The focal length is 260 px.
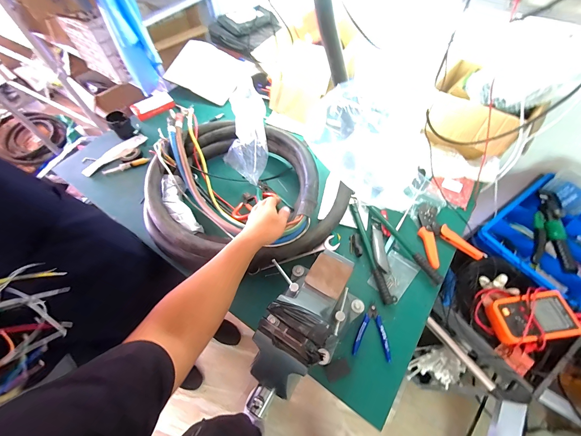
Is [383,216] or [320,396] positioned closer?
[383,216]

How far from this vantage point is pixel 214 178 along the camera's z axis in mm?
852

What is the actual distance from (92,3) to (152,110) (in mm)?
375

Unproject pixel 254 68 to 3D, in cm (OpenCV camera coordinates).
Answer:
(-15.2, -63.9, 111.9)

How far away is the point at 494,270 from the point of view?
728 mm

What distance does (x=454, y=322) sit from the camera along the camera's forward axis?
70.7 centimetres

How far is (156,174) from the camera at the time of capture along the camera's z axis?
0.753 meters

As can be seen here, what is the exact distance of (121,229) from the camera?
56.0 cm

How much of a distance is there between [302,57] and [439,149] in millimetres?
610

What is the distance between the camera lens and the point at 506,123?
0.709m

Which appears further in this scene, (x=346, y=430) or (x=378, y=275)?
(x=346, y=430)

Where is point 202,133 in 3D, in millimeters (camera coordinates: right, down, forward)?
(-291, -282, 868)

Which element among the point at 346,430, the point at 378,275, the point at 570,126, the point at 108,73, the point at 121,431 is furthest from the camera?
the point at 108,73

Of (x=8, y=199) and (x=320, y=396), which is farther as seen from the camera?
(x=320, y=396)

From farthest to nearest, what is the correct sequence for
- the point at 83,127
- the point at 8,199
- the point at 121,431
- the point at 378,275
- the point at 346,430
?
the point at 83,127 > the point at 346,430 > the point at 378,275 > the point at 8,199 > the point at 121,431

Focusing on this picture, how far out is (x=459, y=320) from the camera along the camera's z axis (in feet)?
2.266

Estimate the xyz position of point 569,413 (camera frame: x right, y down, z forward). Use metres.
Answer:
(1.157, 0.811, 1.086)

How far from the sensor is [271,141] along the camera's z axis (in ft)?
2.753

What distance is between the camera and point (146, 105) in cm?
106.2

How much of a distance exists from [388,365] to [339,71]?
657 mm

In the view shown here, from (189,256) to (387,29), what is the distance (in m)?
0.787

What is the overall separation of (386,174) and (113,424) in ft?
2.724

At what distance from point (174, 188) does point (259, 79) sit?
64.2 cm
